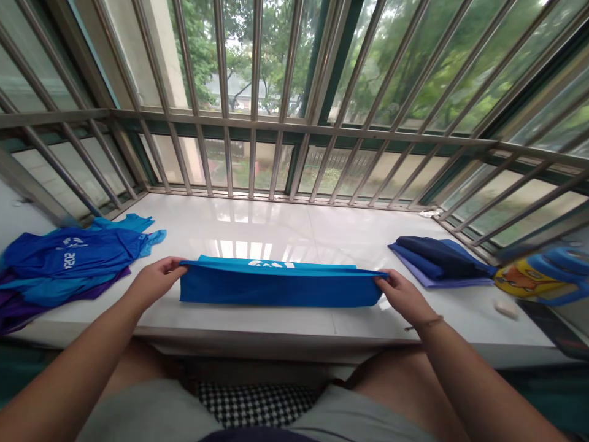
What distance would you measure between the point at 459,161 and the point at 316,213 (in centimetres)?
67.4

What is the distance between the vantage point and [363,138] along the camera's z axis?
721 mm

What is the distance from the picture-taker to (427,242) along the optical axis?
71.6 cm

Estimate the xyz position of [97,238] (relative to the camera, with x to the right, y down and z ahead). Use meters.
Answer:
(-0.628, 0.075, 0.537)

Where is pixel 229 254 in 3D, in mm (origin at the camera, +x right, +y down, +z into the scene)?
(-517, 345, 1460)

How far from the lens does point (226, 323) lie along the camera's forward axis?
439 mm

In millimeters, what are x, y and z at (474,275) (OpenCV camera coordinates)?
(566, 227, 695)

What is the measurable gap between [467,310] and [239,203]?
95.7 cm

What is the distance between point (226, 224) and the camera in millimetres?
1117

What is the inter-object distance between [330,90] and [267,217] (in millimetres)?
765

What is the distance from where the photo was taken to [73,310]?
1.290ft

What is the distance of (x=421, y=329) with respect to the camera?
40.8cm

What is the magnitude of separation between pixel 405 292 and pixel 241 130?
2.775 feet

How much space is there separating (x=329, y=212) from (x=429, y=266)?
0.488m

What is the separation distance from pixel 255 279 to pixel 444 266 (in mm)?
601

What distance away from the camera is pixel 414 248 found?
2.308ft

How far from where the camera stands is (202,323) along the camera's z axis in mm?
429

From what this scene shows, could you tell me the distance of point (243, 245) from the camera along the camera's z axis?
133.5cm
